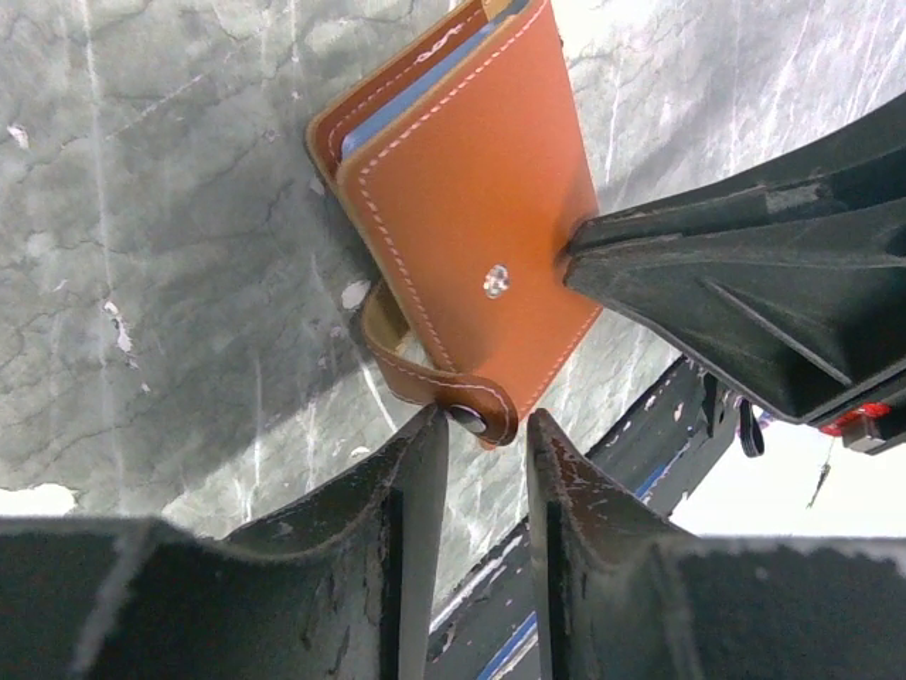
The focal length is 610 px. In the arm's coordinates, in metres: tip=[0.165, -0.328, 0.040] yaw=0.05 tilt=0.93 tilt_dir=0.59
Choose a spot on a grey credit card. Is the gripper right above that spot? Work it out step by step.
Grey credit card: at (401, 102)
Where the gripper would land: (486, 415)
Offset right in the image ≈ -0.003 m
Offset up in the image ≈ 0.070 m
Image right, in the arm's axes = (cos(yaw), sin(yaw)) = (cos(0.05), sin(0.05)) = (0.999, 0.050)
Image up, in the arm's axes = (-sin(yaw), cos(yaw)) = (-0.050, 0.999)
Move = offset right * image right + offset up * image up = -0.003 * (0.999, 0.050) + 0.070 * (-0.050, 0.999) = (-0.006, 0.070) m
Goal = tip + move = (0.165, -0.328) + (-0.006, 0.070) = (0.159, -0.258) m
Distance to move = sqrt((-0.006)^2 + 0.070^2) = 0.070 m
Lined up (within 0.02 m)? 0.070 >= 0.02, so no
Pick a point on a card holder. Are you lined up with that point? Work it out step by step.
Card holder: at (465, 191)
Where the gripper would land: (486, 415)
Offset right in the image ≈ 0.007 m (measured in the arm's xy plane; from this camera angle, the point appears left of the landing spot)
Offset up in the image ≈ 0.052 m
Image right, in the arm's axes = (cos(yaw), sin(yaw)) = (cos(0.05), sin(0.05)) = (0.999, 0.050)
Image up, in the arm's axes = (-sin(yaw), cos(yaw)) = (-0.050, 0.999)
Move = offset right * image right + offset up * image up = 0.007 * (0.999, 0.050) + 0.052 * (-0.050, 0.999) = (0.004, 0.052) m
Goal = tip + move = (0.165, -0.328) + (0.004, 0.052) = (0.169, -0.276) m
Distance to move = sqrt(0.004^2 + 0.052^2) = 0.052 m
Lined up (within 0.02 m)? 0.052 >= 0.02, so no
